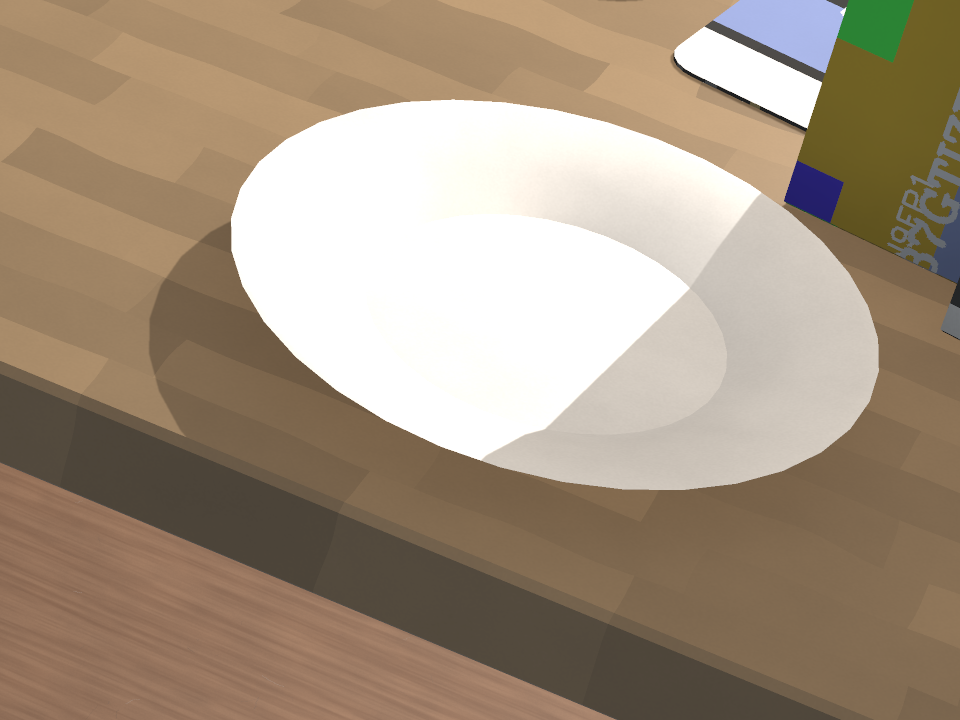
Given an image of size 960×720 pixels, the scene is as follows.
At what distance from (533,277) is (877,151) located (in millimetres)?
108

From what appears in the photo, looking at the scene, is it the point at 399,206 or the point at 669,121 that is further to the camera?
the point at 669,121

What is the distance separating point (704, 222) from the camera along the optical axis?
810mm

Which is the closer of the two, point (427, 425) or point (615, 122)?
point (427, 425)

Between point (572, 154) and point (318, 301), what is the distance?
0.360 ft

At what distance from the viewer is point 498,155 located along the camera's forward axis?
0.815 meters

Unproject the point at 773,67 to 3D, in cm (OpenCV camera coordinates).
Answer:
(8.8, -8.7, 91.0)

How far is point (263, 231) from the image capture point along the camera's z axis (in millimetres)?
755

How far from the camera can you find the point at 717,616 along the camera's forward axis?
0.695 m

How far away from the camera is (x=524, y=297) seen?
2.546 ft

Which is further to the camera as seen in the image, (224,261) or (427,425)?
(224,261)

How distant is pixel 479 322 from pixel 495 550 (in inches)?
3.33

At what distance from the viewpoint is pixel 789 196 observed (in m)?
0.845

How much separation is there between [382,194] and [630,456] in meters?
0.116

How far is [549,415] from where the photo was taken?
0.737 meters

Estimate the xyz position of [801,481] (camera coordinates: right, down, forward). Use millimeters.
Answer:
(78, 30, 744)

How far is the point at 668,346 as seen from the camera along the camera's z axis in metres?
0.772
